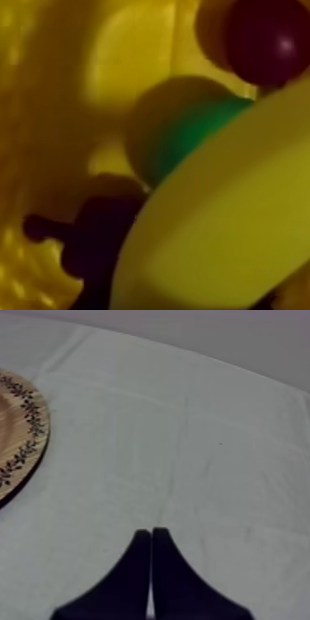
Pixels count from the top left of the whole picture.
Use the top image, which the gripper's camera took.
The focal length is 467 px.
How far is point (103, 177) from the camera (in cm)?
23.9
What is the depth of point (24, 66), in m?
0.21
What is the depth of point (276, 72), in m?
0.20
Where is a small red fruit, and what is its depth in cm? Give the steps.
Position in the image: (271, 35)
Edges: (233, 3), (302, 72)
Span in pixels = √((302 − 233)² + (72 − 3)²) = 98 px
True span ≈ 4.4 cm
Distance from the camera = focal length × true span ÷ span in pixels = 467 × 4.4 ÷ 98 = 21.0 cm
